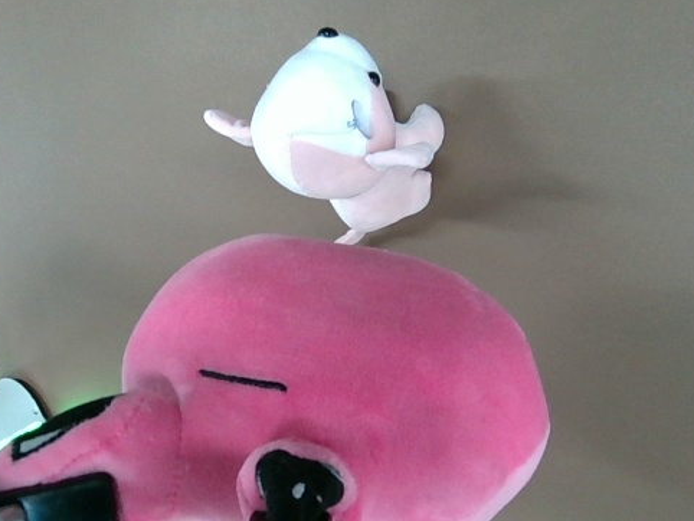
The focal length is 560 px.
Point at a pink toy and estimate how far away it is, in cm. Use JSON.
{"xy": [321, 131], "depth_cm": 36.5}
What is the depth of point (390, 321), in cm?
17.4
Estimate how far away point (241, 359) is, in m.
0.175
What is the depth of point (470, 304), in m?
0.184
